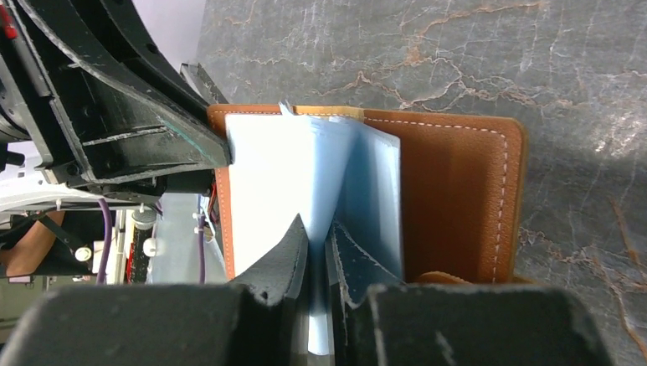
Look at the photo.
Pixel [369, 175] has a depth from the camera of thirteen centimetres.
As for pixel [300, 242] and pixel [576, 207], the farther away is pixel [576, 207].
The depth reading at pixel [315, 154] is twelve centimetres.
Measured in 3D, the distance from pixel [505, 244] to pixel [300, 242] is six centimetres.
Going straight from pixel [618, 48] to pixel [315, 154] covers eleven centimetres.
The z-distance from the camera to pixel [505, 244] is eleven centimetres.
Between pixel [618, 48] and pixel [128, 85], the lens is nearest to pixel [618, 48].
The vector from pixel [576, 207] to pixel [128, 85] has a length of twenty centimetres.
